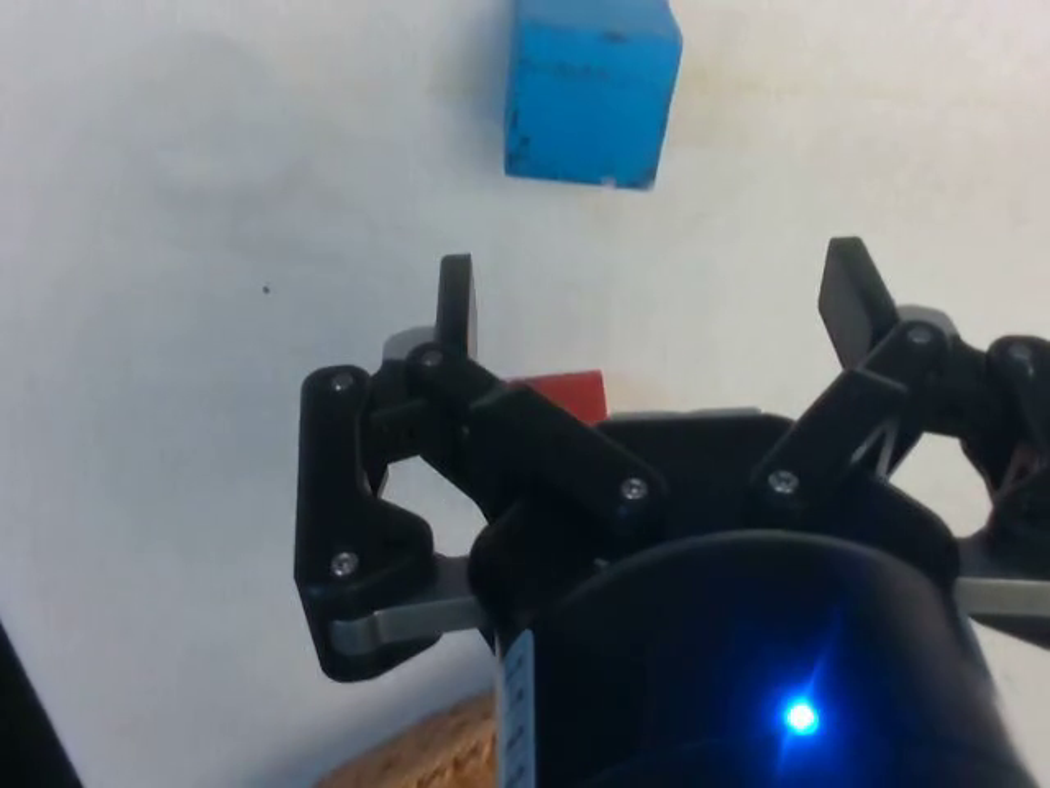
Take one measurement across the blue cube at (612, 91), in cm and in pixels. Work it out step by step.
True span ≈ 5.1 cm
Endpoints: (507, 82), (672, 97)
Span in pixels = √((672 - 507)² + (97 - 82)²) = 166 px
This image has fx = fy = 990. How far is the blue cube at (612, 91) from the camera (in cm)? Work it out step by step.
Distance = focal length × true span / span in pixels = 990 × 5.1 / 166 = 30.4 cm
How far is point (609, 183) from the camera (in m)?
0.325
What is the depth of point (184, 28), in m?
0.346
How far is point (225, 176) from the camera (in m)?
0.377
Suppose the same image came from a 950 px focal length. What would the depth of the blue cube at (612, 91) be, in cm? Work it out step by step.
Distance = focal length × true span / span in pixels = 950 × 5.1 / 166 = 29.2 cm
